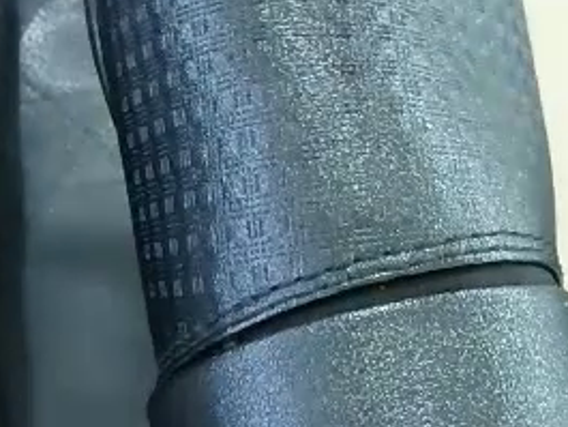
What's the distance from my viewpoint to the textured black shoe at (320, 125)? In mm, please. 100 millimeters
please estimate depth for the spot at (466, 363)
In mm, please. 90 millimeters
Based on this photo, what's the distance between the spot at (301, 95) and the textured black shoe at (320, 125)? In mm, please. 5 millimeters
